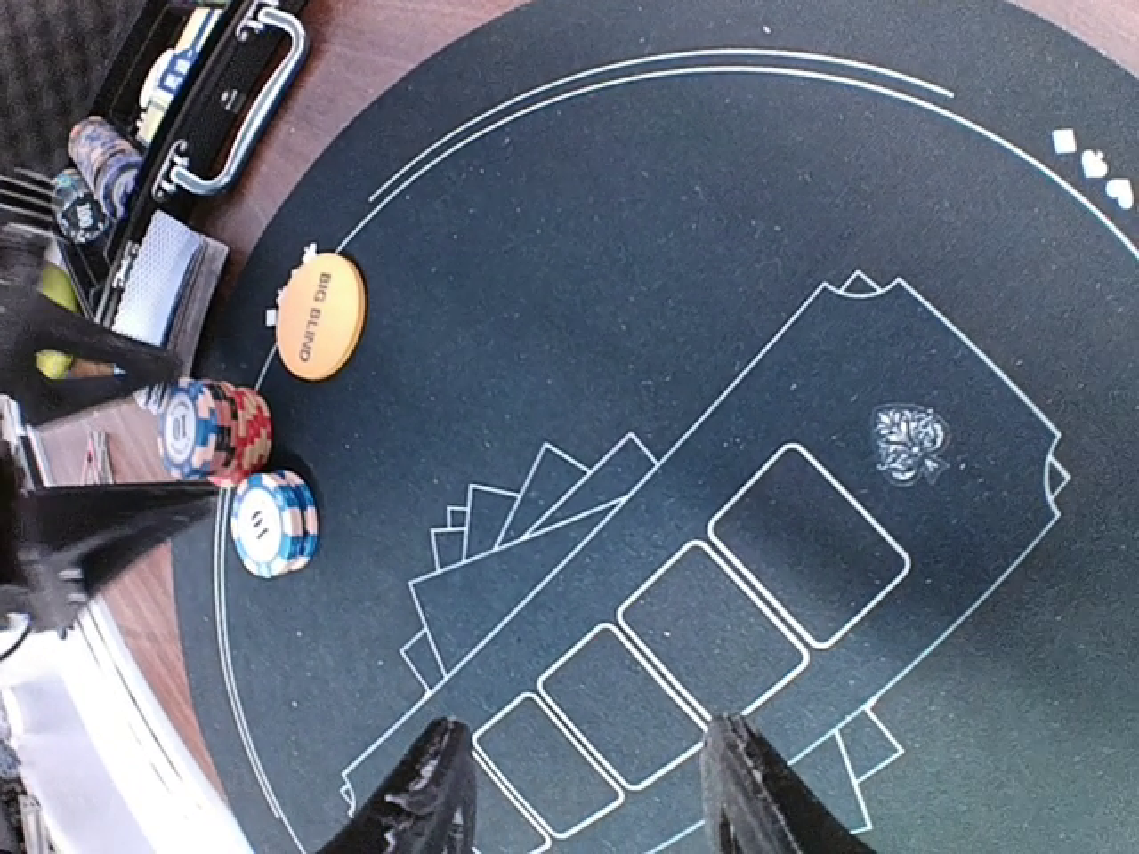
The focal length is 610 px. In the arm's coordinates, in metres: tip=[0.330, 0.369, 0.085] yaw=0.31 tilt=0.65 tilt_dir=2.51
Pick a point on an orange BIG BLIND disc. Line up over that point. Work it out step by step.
Orange BIG BLIND disc: at (323, 306)
Spot straight below the gripper: (688, 647)
Gap right in the image ≈ -0.131 m
Gap up in the image ≈ 0.111 m
Image right, in the arm's axes = (cos(yaw), sin(yaw)) = (cos(0.31), sin(0.31)) = (0.952, 0.305)
Image up, in the arm's axes = (-sin(yaw), cos(yaw)) = (-0.305, 0.952)
Move = gap right × image right + gap up × image up = -0.131 × (0.952, 0.305) + 0.111 × (-0.305, 0.952) = (-0.159, 0.066) m
Target = tip + move = (0.330, 0.369) + (-0.159, 0.066) = (0.171, 0.435) m
Length of the move = √((-0.159)² + 0.066²) = 0.172 m
Lined up before the move (within 0.02 m)? 0.172 ≥ 0.02, so no
